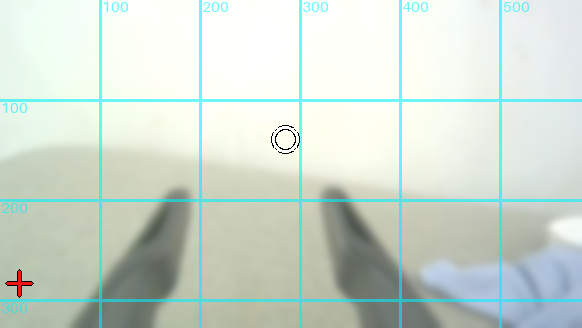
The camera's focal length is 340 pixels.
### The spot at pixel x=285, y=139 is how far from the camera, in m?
0.582 m

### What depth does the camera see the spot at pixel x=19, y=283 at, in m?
0.224 m

